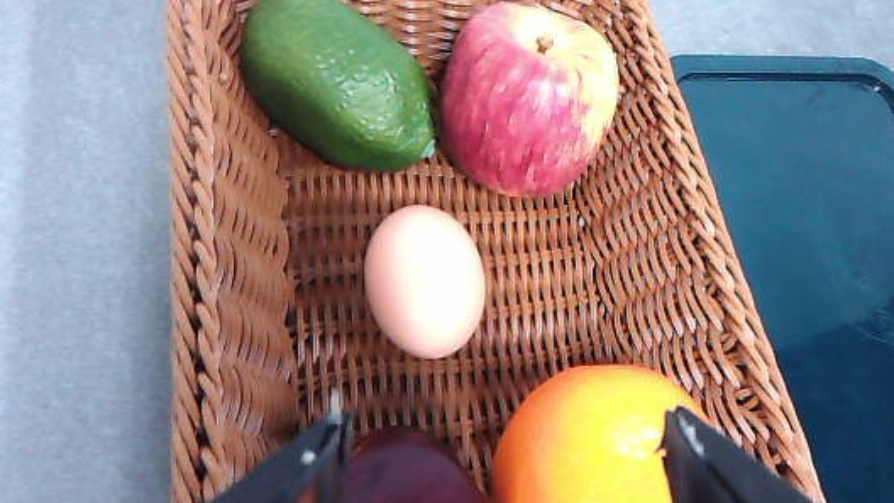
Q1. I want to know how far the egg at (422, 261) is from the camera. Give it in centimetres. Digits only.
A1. 27.3

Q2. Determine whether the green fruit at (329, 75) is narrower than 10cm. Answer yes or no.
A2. yes

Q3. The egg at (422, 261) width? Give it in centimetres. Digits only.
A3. 4.4

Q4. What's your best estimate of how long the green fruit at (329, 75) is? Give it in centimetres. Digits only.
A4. 8.4

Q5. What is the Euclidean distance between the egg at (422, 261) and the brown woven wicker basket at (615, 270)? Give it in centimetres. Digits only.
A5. 9.3

